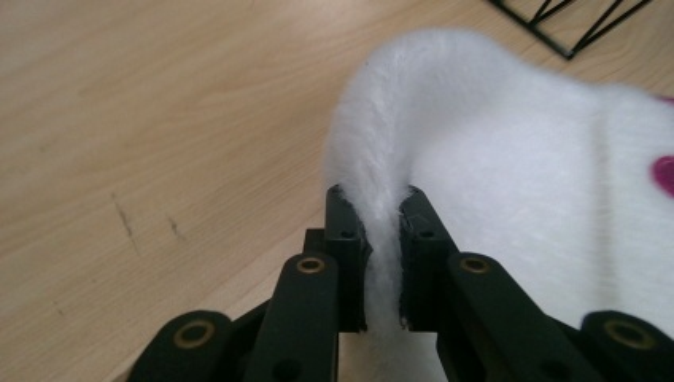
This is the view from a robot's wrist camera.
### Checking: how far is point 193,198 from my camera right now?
About 18.7 centimetres.

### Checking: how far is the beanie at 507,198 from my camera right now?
About 17.0 centimetres.

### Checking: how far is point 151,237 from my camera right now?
About 17.8 centimetres.

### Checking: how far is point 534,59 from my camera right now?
About 21.7 centimetres.

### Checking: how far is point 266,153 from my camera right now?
About 19.6 centimetres.

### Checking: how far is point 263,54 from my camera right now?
About 22.5 centimetres.

